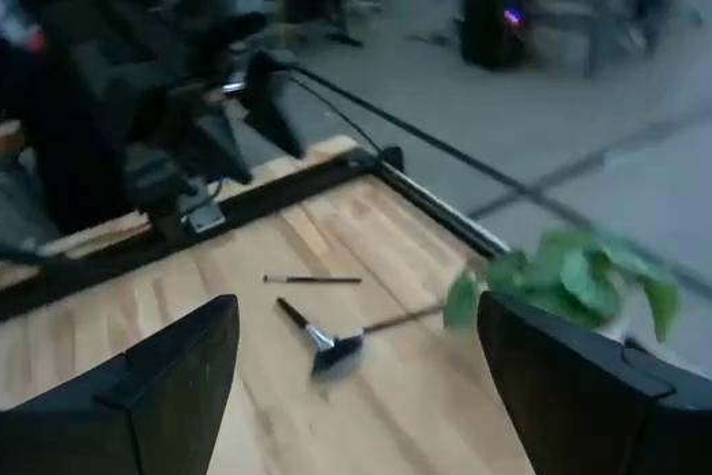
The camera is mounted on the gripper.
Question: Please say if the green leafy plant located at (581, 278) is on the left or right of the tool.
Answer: Right.

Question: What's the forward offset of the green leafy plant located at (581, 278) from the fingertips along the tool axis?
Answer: 9.4 in along the approach axis.

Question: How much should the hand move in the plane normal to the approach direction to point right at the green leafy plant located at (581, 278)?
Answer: It's 7.9 in right and 4.0 in down.

